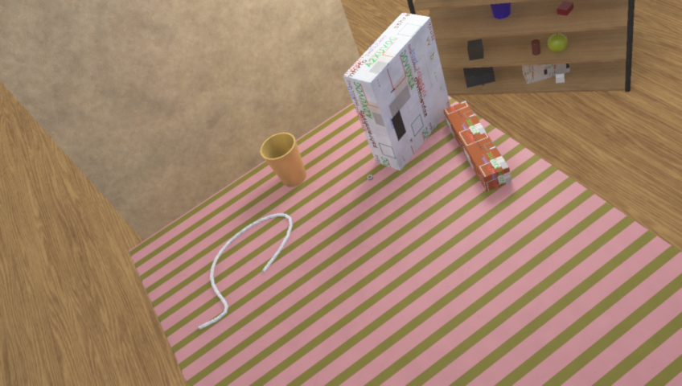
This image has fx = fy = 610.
Taking depth into account, the point at (218, 53) and the point at (396, 47) are 20.4 inches apart.
The box near (477, 146) is at a depth of 41.9 inches.
The depth of the point at (394, 134) is 42.7 inches.
Between the point at (396, 47) and the point at (340, 51), the more distant from the lens is the point at (340, 51).
The distance of the box near (477, 146) from the cup near (287, 163) is about 13.7 inches.
Measured from the camera, the cup near (287, 163) is 44.9 inches away.
